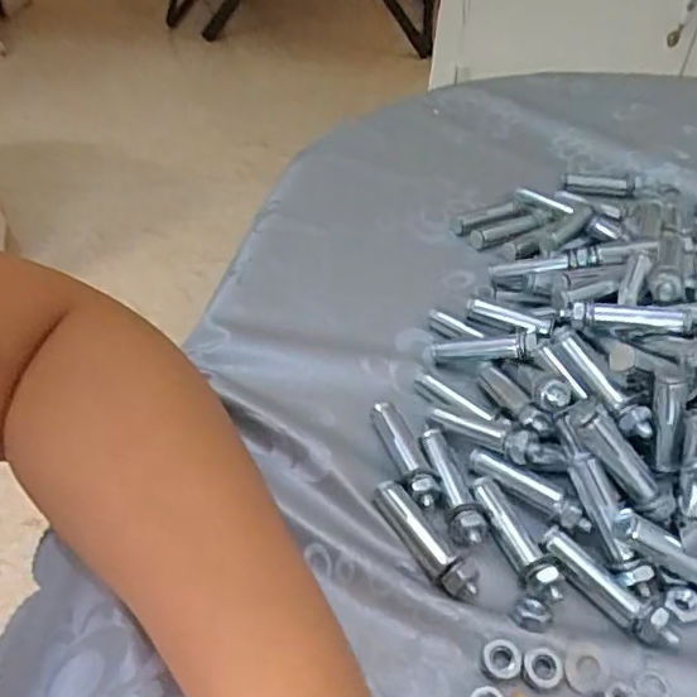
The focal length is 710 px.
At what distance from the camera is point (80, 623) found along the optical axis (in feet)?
0.838

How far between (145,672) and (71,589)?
0.054 m

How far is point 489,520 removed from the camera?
0.282 metres

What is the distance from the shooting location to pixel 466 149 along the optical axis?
516mm

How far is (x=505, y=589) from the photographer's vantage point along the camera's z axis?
0.267m

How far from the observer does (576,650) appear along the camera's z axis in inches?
9.78

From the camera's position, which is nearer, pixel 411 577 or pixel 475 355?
pixel 411 577

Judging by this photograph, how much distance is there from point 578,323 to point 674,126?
1.057 feet

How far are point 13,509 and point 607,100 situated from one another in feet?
3.440

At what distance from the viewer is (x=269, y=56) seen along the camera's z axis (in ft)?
8.362

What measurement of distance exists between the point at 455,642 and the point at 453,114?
16.22 inches

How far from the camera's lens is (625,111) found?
57.2 centimetres

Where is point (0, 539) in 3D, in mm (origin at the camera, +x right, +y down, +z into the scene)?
(-541, 298, 1108)

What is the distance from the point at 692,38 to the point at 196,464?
1.229 meters

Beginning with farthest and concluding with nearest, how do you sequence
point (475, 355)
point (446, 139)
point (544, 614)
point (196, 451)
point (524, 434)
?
1. point (446, 139)
2. point (475, 355)
3. point (524, 434)
4. point (544, 614)
5. point (196, 451)

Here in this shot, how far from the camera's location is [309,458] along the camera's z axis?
0.305 metres

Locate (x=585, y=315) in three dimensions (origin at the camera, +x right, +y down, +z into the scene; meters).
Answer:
(0.108, -0.015, 0.326)

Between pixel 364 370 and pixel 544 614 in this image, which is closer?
pixel 544 614

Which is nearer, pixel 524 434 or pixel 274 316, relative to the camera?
pixel 524 434

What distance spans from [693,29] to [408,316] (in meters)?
1.040

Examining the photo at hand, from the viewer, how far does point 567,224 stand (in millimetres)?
415

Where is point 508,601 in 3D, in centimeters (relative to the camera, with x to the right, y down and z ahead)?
(5.9, 9.3, 26.3)

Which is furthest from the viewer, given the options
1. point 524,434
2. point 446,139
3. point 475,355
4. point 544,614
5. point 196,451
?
point 446,139
